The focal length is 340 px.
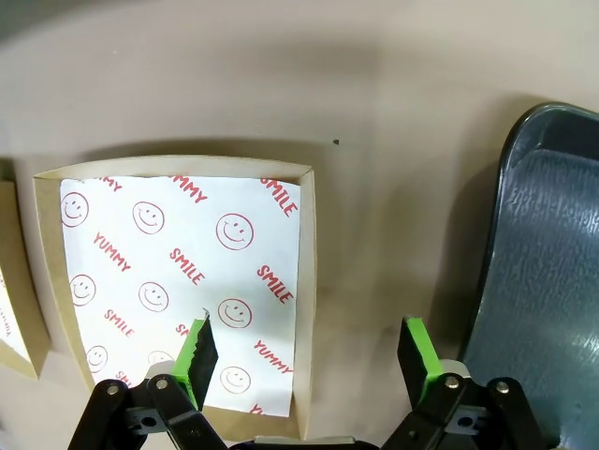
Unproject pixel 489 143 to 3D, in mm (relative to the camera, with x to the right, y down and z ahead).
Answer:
(84, -39, 131)

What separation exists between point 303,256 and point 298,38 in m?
0.094

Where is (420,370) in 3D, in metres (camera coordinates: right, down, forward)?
(0.039, 0.046, 0.101)

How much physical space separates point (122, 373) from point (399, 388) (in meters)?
0.169

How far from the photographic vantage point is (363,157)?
0.456 feet

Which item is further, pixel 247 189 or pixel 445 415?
pixel 247 189

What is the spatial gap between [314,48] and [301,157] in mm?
47

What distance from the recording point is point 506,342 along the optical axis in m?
0.155

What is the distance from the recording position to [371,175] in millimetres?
141

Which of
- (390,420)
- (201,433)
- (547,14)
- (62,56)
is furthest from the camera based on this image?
(390,420)

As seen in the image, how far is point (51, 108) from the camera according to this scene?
0.143m

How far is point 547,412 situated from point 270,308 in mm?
213

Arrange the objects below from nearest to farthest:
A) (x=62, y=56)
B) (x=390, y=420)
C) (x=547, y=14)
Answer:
(x=547, y=14), (x=62, y=56), (x=390, y=420)

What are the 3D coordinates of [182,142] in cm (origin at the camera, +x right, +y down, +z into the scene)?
(-5.3, -4.0, 14.4)

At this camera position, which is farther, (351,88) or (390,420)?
(390,420)

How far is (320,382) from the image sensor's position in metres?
0.178

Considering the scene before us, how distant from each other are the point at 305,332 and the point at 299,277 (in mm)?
29

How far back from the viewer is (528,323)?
0.150 metres

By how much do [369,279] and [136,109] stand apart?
137 millimetres

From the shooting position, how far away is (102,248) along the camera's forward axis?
158 mm

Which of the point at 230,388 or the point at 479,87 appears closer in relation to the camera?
the point at 479,87

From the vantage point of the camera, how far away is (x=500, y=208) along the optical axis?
4.38 inches

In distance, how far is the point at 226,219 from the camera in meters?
0.149
